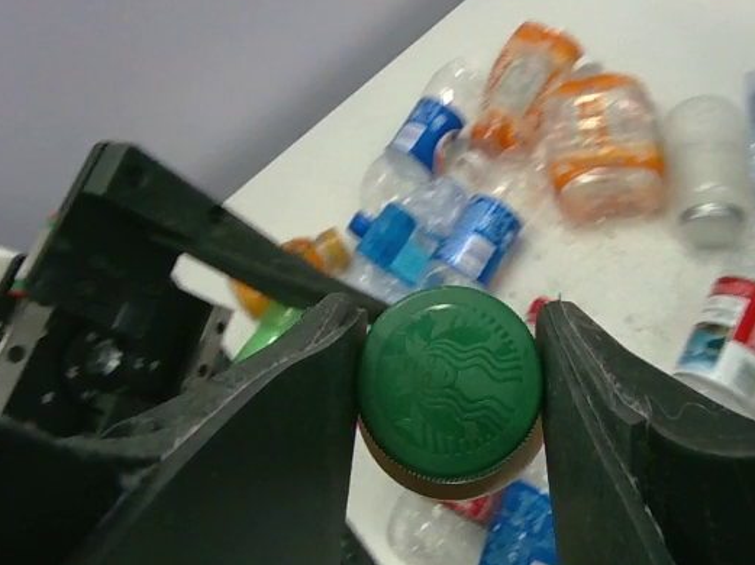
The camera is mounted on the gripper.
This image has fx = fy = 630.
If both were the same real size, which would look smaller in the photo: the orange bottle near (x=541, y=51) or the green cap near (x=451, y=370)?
The orange bottle
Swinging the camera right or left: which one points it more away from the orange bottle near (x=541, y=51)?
Left
